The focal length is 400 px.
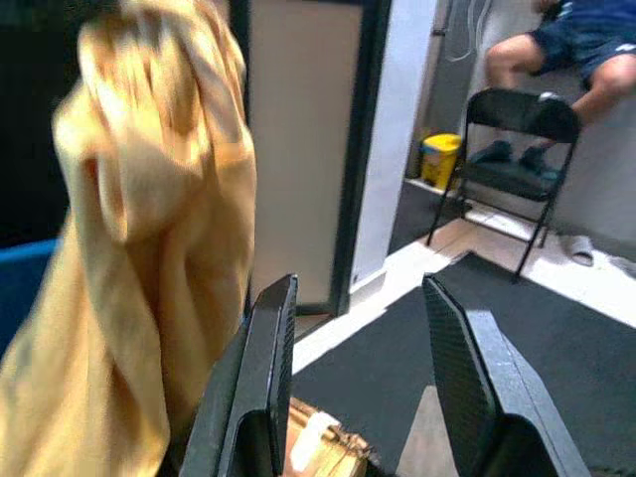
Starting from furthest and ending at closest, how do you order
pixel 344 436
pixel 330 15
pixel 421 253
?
pixel 421 253 > pixel 330 15 > pixel 344 436

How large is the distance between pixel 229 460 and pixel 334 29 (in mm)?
959

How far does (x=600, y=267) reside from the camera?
59.95 inches

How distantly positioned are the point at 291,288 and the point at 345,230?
101.7cm

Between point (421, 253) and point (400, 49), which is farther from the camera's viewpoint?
point (421, 253)

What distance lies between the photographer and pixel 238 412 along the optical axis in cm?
6.8

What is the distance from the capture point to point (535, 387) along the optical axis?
0.235 feet

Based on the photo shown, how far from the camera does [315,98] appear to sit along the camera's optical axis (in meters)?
0.94

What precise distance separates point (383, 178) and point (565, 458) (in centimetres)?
108.4

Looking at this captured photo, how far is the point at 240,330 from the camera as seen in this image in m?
0.08

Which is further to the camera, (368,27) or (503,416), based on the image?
(368,27)

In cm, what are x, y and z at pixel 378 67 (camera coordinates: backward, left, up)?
(-94.2, -14.0, 38.7)

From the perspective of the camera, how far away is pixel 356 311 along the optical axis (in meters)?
1.25

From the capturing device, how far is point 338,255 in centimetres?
115.0

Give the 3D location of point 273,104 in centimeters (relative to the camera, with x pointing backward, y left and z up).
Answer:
(-91.4, 10.1, 28.9)

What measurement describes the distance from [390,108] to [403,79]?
3.16 inches

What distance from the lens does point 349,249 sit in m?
1.14

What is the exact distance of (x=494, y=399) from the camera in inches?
2.71

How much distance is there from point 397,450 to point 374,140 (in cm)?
73.5

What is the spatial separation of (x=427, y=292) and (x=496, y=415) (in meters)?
0.05

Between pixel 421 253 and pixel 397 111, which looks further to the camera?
pixel 421 253

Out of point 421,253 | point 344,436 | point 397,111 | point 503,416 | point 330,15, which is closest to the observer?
point 503,416

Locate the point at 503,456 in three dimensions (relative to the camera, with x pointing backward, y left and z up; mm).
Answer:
(-72, -33, -40)
